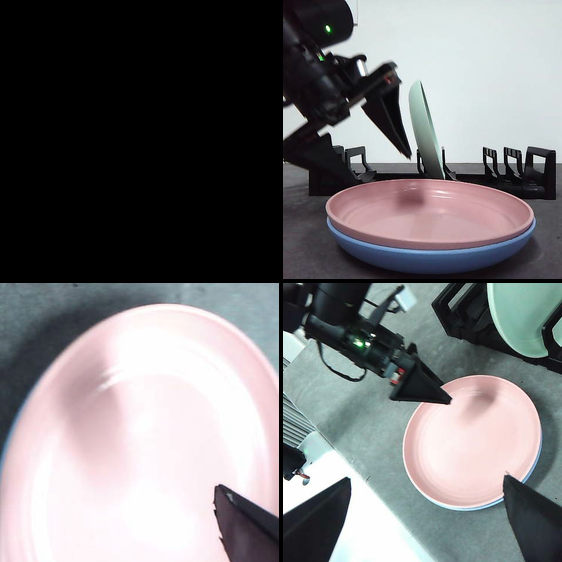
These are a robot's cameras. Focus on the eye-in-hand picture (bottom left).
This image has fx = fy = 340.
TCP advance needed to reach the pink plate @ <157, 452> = 3.0 inches.
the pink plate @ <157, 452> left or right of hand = Right.
